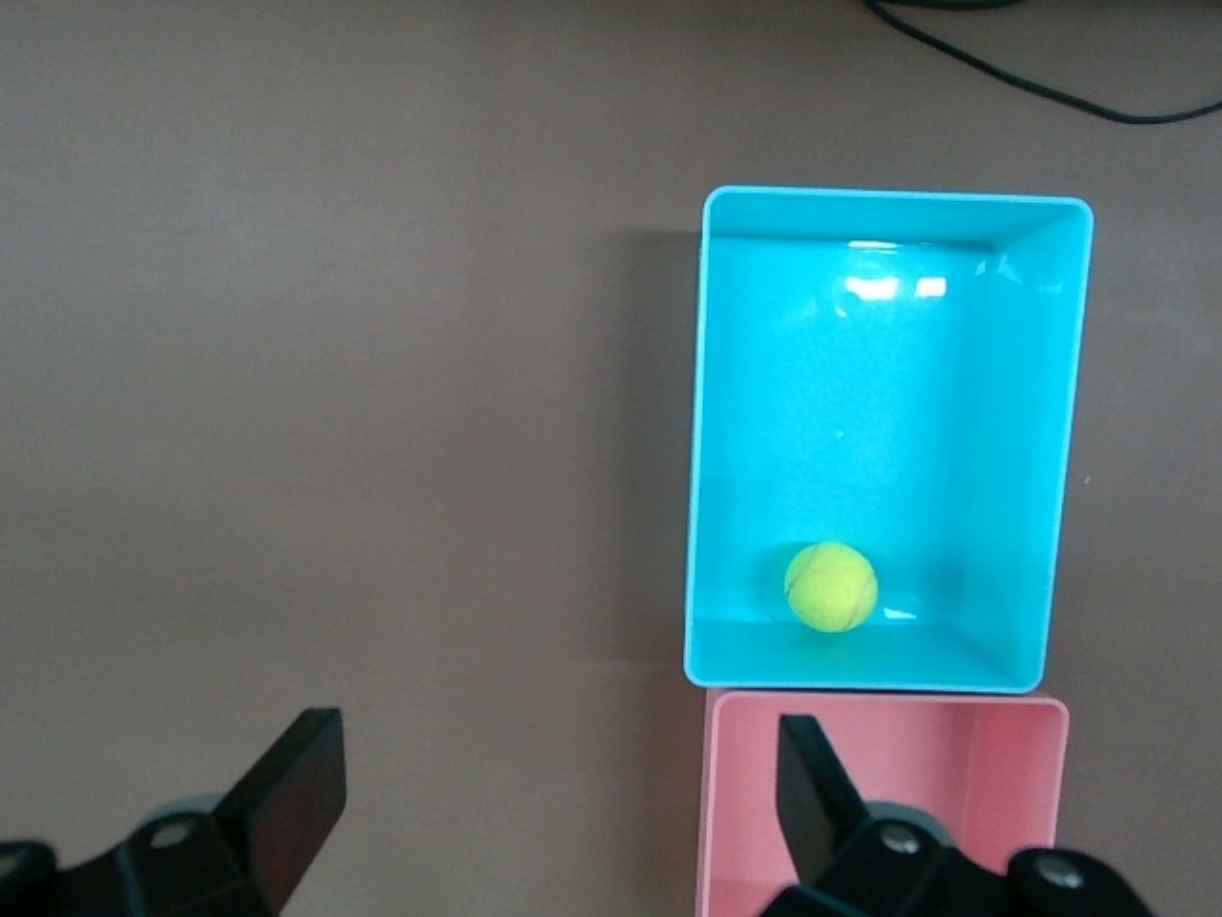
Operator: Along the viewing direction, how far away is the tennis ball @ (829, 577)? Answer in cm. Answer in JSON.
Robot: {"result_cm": 54}
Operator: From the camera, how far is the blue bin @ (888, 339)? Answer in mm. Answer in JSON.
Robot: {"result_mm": 558}
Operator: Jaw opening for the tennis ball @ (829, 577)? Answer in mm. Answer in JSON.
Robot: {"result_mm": 66}
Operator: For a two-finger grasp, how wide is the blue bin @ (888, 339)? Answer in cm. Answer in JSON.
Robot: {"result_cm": 25}
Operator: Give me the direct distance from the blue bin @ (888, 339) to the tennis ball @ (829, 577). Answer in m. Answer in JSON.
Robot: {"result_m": 0.19}
